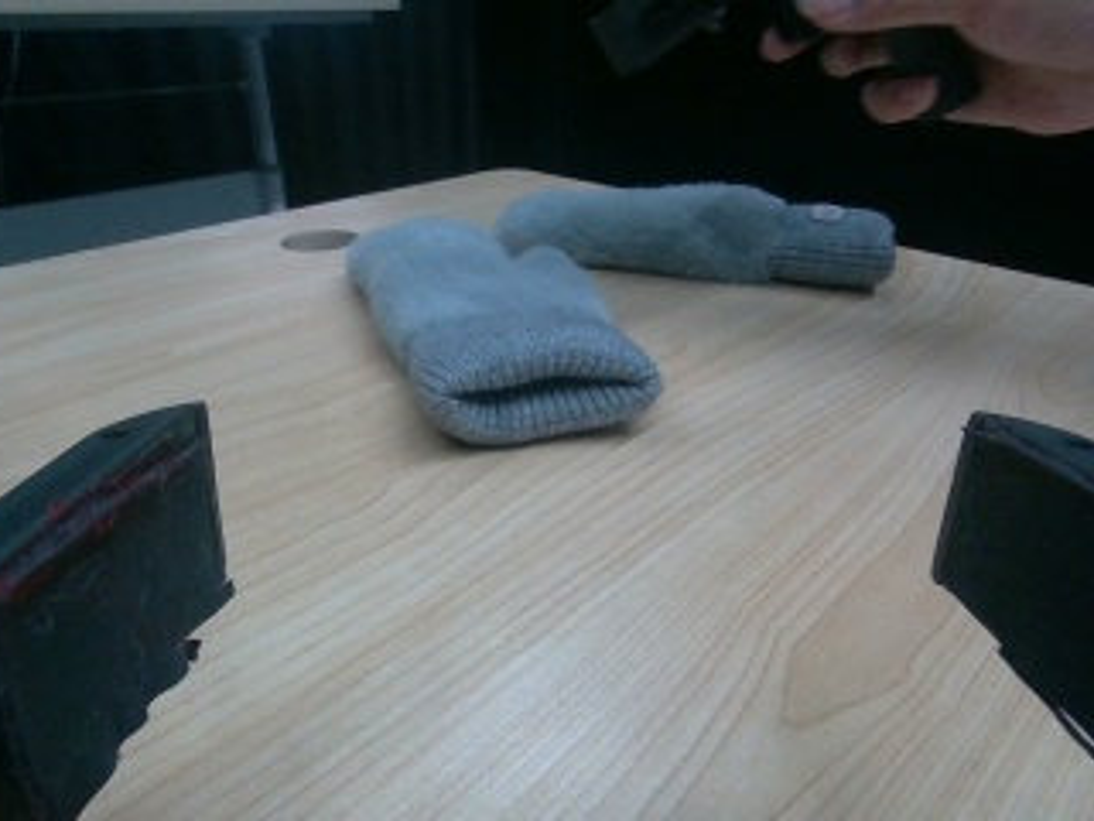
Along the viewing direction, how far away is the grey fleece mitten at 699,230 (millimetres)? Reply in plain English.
The distance between the lens and the grey fleece mitten at 699,230 is 399 millimetres.
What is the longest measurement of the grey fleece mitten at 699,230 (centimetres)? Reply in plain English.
Measured along its longest side, the grey fleece mitten at 699,230 is about 20.9 centimetres.
